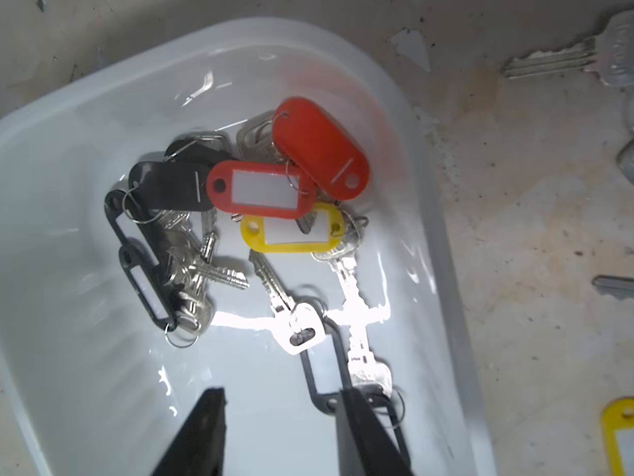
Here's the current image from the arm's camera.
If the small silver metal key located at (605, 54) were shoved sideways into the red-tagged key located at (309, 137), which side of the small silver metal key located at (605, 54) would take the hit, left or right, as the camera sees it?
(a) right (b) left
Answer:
(b) left
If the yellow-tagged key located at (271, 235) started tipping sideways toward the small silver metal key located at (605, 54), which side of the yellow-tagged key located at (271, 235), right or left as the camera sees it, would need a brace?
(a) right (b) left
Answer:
(a) right
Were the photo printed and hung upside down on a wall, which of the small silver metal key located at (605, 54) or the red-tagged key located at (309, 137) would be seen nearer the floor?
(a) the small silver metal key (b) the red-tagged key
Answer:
(a) the small silver metal key
